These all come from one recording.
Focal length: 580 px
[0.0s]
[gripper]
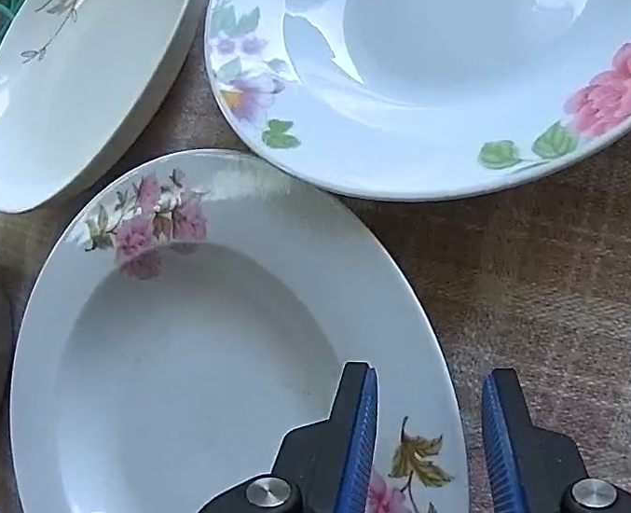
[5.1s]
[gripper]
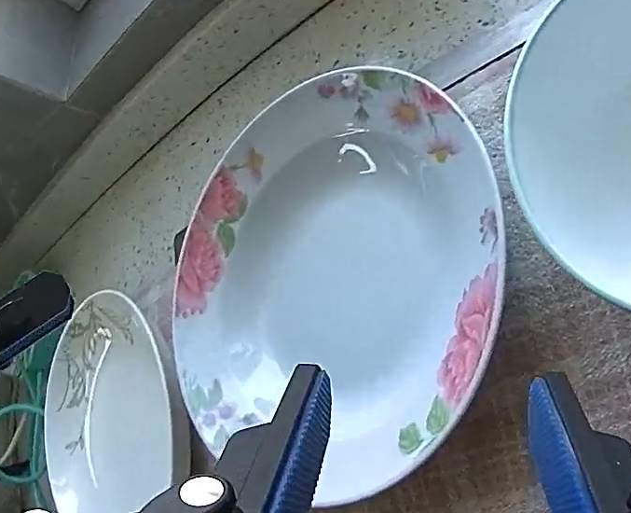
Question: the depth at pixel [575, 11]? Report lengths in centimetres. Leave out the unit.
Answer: 14.3

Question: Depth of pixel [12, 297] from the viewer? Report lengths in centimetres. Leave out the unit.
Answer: 21.7

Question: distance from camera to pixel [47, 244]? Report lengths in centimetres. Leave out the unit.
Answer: 58.1

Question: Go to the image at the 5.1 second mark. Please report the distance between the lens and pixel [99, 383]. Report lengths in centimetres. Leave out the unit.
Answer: 38.9

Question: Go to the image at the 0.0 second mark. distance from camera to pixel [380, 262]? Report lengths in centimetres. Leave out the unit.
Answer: 14.6

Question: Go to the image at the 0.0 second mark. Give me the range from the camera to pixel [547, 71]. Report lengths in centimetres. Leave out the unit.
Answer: 15.5

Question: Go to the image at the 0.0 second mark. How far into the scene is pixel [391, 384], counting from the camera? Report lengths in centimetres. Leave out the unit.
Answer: 14.2

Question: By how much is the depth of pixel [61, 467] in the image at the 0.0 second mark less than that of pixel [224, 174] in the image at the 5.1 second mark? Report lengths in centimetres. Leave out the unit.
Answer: 7.2

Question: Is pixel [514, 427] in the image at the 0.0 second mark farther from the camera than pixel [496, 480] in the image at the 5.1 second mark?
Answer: no

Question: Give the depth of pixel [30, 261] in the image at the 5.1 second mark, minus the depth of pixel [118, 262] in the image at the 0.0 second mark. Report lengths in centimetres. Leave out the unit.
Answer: 39.5

